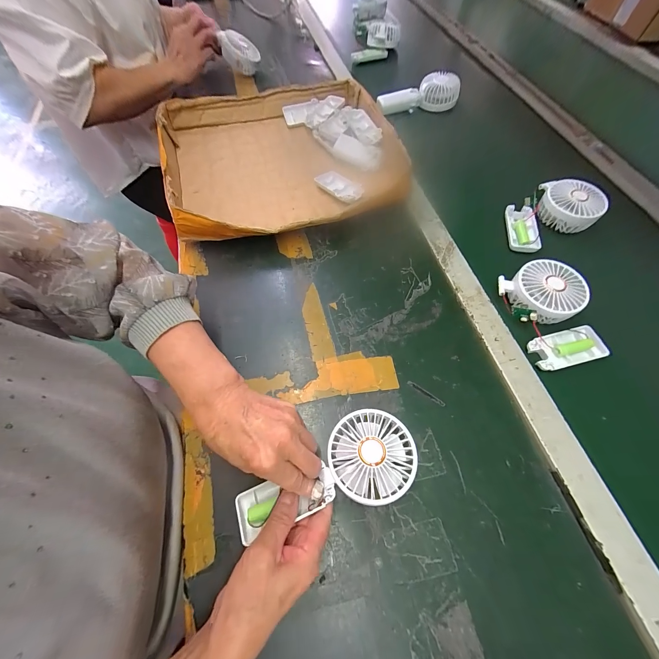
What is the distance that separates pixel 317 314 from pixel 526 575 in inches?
14.24

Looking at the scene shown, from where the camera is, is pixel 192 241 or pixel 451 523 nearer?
pixel 451 523

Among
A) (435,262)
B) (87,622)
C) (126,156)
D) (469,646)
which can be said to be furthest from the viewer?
(126,156)

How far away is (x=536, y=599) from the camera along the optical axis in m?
0.27

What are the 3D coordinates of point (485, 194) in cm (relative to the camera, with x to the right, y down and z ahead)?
(57.9, -49.8, 102.8)

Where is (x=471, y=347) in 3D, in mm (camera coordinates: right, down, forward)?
(192, 24, 377)

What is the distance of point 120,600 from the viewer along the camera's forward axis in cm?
19.4

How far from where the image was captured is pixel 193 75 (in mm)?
699

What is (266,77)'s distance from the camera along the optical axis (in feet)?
2.25

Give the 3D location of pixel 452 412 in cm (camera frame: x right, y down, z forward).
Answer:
(15.0, 10.2, 33.9)

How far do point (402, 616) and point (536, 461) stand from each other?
21.1cm

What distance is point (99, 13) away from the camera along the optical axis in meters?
0.51

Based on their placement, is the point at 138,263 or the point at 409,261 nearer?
the point at 138,263

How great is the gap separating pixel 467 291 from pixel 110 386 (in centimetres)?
44.1

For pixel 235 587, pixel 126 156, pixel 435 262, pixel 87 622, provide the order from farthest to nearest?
pixel 126 156, pixel 435 262, pixel 235 587, pixel 87 622

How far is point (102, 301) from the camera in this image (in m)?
0.25

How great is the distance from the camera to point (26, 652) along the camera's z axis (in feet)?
0.49

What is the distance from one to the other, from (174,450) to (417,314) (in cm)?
35.2

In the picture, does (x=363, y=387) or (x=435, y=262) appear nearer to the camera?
(x=363, y=387)

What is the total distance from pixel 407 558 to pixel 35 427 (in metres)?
0.33

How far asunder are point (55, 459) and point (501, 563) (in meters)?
0.39

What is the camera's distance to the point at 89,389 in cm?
22.5

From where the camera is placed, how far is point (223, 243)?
45.6 cm
